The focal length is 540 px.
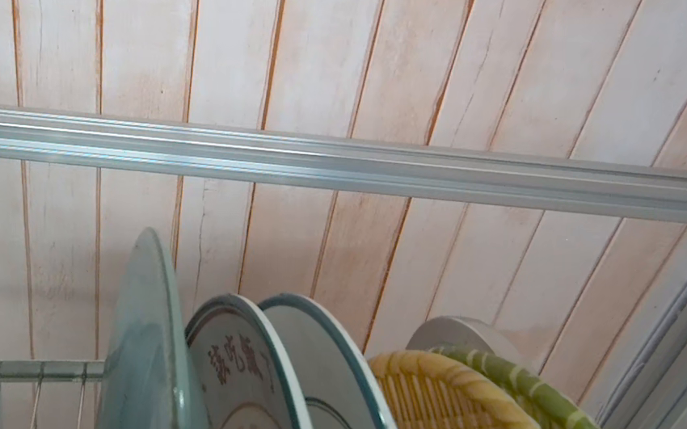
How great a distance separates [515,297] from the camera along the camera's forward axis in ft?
1.960

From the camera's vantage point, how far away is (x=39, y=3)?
0.378 metres

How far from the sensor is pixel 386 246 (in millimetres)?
547

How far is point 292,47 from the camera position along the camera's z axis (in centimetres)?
43.6

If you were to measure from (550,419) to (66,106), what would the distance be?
0.396 m

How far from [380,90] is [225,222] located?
17.7cm

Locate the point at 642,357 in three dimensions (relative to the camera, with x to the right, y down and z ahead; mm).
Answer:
(276, 125, 653)

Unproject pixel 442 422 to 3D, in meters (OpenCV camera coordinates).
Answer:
(0.033, 0.071, 0.229)

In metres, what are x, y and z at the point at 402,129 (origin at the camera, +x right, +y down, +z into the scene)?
(0.045, -0.069, 0.490)

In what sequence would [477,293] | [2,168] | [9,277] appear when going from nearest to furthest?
[2,168], [9,277], [477,293]

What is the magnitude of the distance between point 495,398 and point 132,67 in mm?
348

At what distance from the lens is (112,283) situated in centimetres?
51.5

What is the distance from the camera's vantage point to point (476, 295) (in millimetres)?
590

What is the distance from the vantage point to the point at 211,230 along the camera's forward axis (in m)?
0.507

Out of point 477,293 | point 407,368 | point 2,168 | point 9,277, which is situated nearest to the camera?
point 407,368

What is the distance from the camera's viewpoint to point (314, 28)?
432 millimetres

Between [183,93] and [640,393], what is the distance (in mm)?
546

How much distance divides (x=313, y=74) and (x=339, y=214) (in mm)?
128

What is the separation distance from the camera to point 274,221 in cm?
51.3

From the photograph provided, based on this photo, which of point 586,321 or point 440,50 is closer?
point 440,50

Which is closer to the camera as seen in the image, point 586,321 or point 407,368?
point 407,368

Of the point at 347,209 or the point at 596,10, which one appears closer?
the point at 596,10

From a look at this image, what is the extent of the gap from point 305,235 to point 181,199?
0.399 feet
